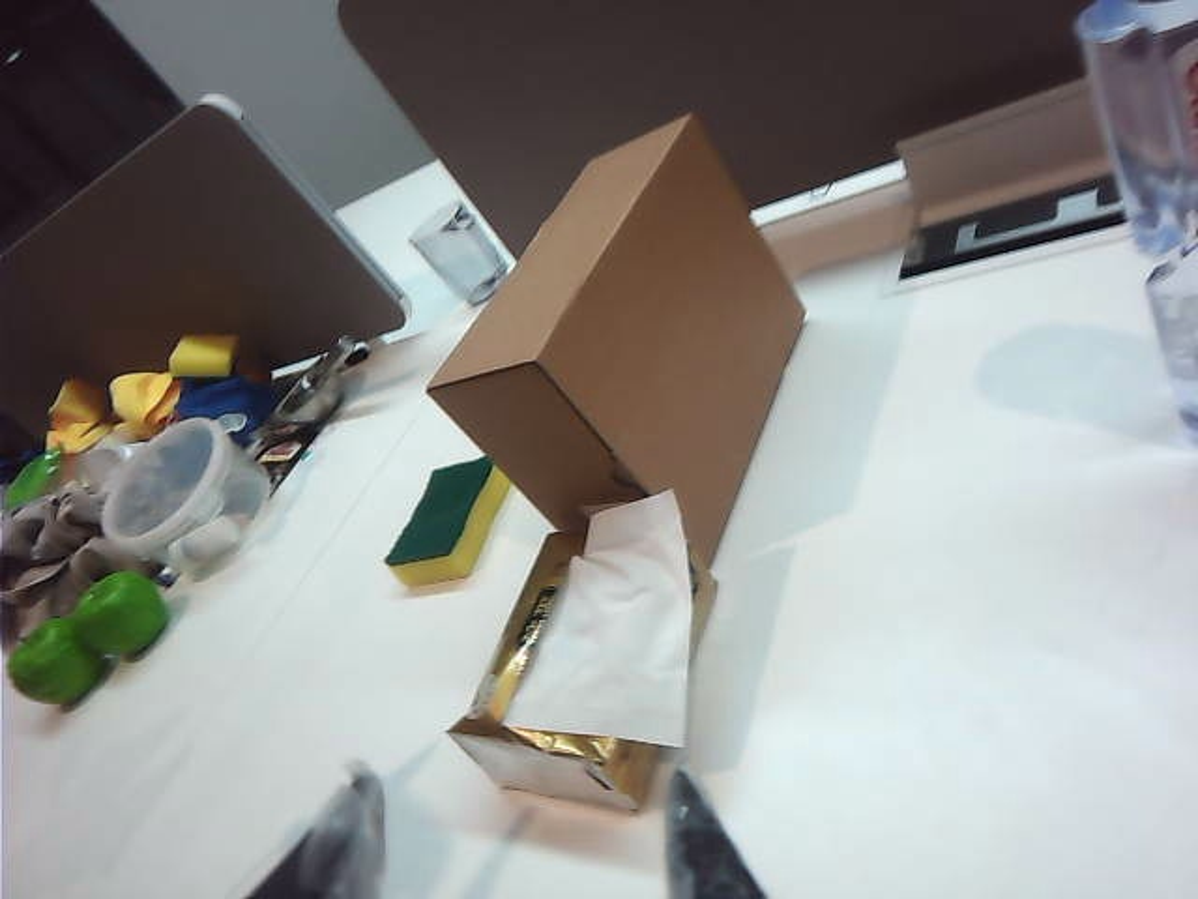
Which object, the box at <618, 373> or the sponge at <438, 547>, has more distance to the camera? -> That would be the sponge.
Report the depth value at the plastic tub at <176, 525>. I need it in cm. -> That's 87.9 centimeters.
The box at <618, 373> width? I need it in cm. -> It's about 18.7 centimeters across.
